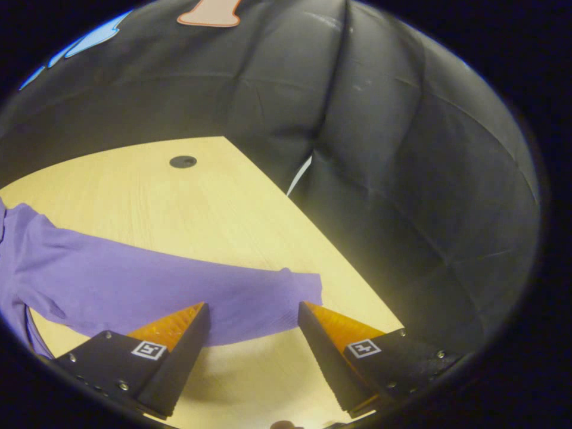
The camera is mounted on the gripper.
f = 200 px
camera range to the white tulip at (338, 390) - no white tulip in this image
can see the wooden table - yep
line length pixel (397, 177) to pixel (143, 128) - 25.3 inches
